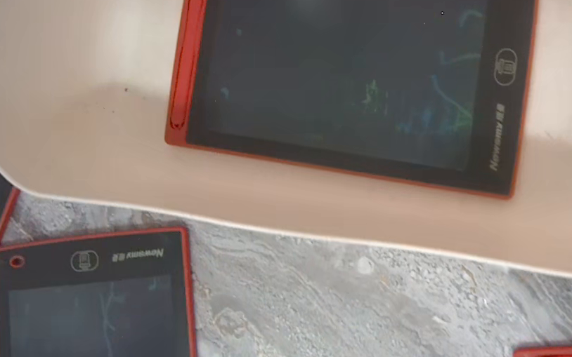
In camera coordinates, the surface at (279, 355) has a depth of 315 mm.
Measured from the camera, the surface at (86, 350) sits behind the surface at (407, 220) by 94 mm.
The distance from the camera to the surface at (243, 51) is 308 mm.
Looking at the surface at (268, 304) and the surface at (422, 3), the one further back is the surface at (268, 304).
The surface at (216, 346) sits 330 mm from the camera.
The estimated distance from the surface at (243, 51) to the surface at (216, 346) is 176 mm.
